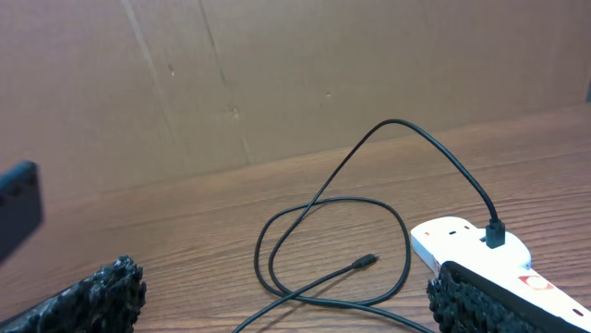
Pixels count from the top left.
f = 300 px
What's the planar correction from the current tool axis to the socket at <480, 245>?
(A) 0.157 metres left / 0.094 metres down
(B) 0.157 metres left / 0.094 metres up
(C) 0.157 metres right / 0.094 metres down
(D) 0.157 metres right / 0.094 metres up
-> C
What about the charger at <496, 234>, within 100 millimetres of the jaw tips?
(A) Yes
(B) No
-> B
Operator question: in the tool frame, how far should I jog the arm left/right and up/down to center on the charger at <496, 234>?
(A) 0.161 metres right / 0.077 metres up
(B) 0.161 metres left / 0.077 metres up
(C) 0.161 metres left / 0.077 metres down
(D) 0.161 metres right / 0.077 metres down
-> D
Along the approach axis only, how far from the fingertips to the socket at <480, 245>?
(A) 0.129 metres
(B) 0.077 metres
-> A
